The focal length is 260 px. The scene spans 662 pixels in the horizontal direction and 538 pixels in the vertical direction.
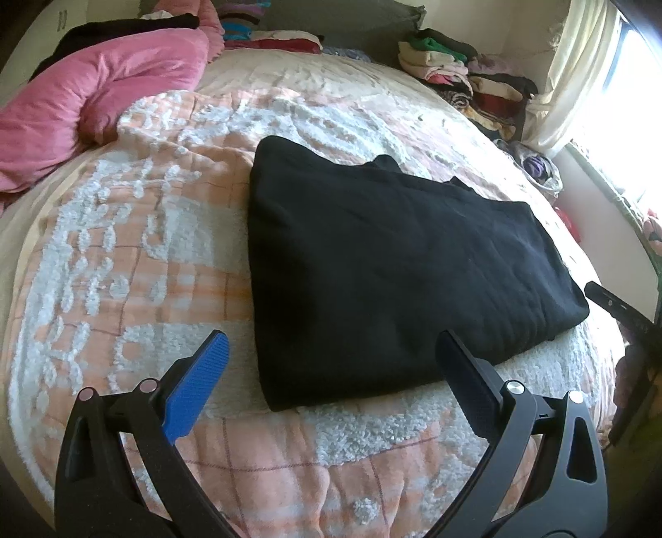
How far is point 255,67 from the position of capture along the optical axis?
0.66 meters

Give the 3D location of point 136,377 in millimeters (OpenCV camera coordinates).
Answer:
(-118, 69, 110)

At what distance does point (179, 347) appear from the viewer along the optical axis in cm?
13.3

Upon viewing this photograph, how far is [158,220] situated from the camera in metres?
0.18

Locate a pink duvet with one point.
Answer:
[90,103]

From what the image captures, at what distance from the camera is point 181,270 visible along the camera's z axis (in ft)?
0.54

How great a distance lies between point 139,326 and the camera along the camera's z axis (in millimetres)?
132

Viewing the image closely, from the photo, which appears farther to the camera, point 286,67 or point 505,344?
point 286,67

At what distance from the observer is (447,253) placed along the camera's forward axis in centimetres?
21.3

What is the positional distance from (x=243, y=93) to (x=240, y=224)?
1.192 feet

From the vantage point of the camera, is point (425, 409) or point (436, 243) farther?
point (436, 243)

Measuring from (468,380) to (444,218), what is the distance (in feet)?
0.69

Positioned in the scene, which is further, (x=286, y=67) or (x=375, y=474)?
(x=286, y=67)

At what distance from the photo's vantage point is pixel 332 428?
12.4 centimetres

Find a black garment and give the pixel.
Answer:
[393,264]

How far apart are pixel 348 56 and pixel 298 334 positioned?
180.3 centimetres

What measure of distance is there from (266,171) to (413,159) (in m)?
0.27

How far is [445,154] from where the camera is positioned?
438 millimetres

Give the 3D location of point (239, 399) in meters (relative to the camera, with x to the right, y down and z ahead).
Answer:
(-0.051, 0.076, 0.122)
